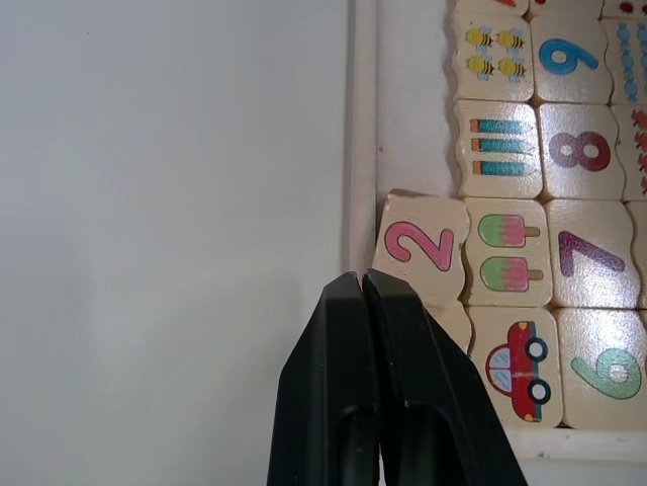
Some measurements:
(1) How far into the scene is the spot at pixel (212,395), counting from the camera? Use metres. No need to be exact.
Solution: 0.12 metres
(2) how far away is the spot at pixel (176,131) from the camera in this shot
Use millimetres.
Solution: 139 millimetres
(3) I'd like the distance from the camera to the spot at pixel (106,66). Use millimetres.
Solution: 144 millimetres
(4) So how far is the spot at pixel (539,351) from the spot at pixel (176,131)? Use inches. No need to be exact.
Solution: 5 inches
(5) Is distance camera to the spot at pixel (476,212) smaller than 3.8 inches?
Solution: no
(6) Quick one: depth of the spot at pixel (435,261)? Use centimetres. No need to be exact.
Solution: 12 centimetres
